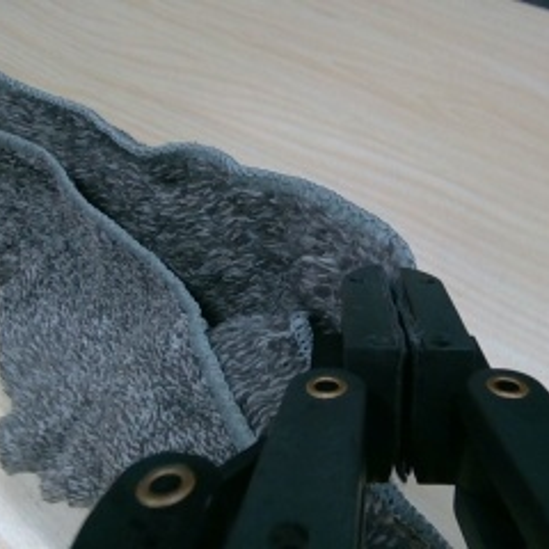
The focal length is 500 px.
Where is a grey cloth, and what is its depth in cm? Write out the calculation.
Position in the image: (165, 257)
Edges: (27, 469), (152, 147)
Size in pixels = √((152 − 27)² + (469 − 147)²) = 345 px
Real size ≈ 13.0 cm
Depth = focal length × real size ÷ size in pixels = 500 × 13.0 ÷ 345 = 18.8 cm
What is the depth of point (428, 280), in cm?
10.6
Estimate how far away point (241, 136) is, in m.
0.32
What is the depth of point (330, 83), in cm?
35.1
